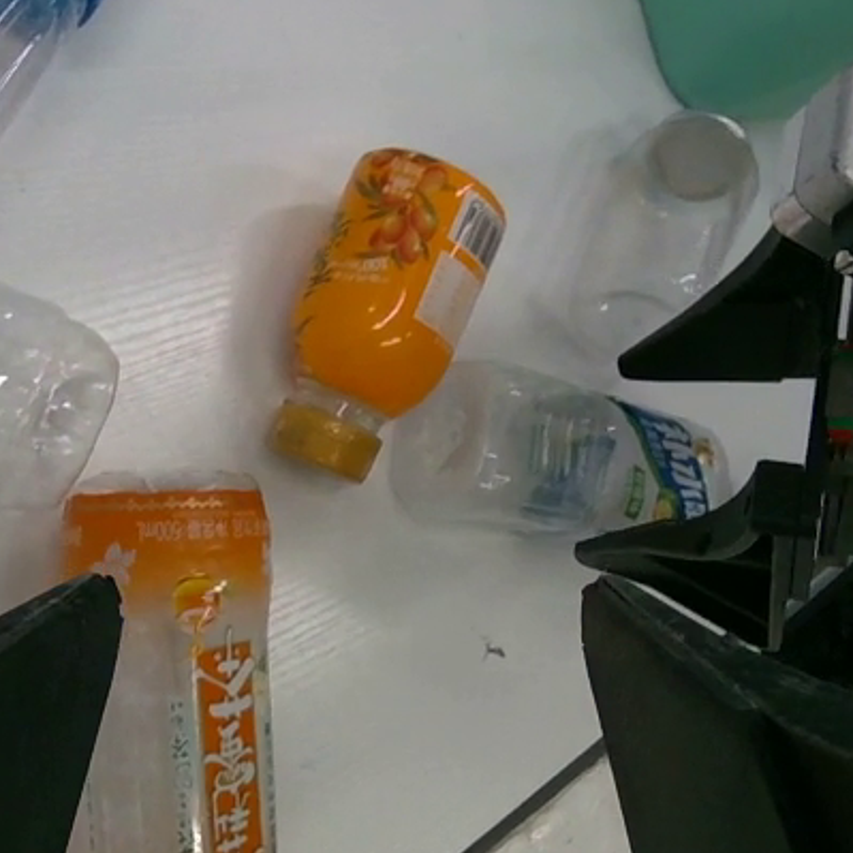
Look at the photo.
* **the orange bottle at (402, 268) measured length:** 11.6 centimetres
* **the orange bottle at (402, 268) width, estimated:** 5.8 centimetres
* **farther from viewpoint the mint-green bin vs the blue label at (668, 441):** the mint-green bin
